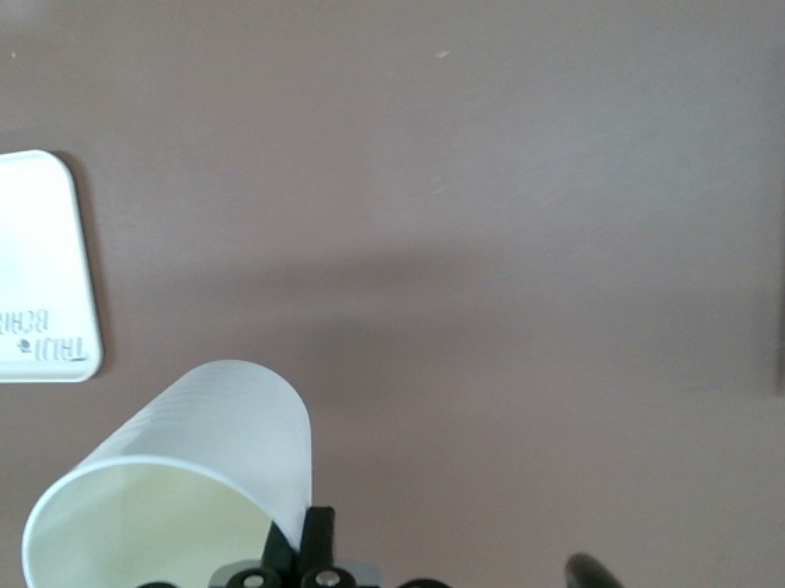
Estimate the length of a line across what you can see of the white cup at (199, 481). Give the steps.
Physical span ≈ 9.1 cm
Edge pixels: (23, 569), (308, 427)
Apparent span = √((308 - 23)² + (569 - 427)²) = 318 px
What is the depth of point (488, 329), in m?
0.437
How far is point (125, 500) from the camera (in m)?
0.179
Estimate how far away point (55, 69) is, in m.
0.479
